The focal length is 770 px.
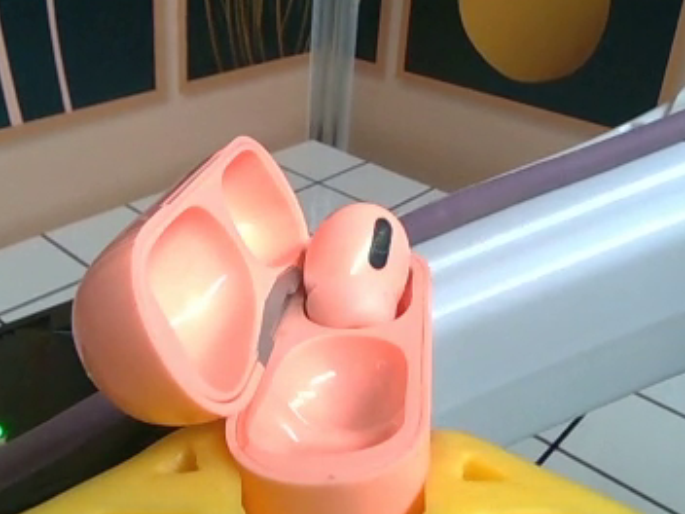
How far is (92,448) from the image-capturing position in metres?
0.147

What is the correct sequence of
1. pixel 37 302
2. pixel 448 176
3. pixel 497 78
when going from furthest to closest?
pixel 448 176, pixel 497 78, pixel 37 302

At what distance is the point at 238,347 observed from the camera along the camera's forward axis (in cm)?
8.9

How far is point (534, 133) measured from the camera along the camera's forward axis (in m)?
0.875

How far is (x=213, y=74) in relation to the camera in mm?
866

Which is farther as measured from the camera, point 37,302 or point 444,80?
point 444,80

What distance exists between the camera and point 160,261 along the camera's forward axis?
0.274 feet

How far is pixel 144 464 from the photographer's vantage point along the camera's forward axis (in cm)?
8.0

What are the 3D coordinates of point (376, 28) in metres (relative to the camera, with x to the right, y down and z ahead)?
(0.043, -0.289, 0.956)

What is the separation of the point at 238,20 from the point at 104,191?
0.250 m

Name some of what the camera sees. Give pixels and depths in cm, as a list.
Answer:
- open pink charging case [283, 374]: 9.2 cm

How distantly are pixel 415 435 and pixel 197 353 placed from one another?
25 millimetres

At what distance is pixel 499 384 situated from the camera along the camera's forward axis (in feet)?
0.578

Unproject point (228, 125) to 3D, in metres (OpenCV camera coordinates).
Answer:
(-0.138, -0.159, 0.916)

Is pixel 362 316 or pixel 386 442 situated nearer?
pixel 386 442

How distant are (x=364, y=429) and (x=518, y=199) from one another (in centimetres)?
10.3

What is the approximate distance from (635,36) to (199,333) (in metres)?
0.783

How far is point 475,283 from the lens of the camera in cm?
16.7
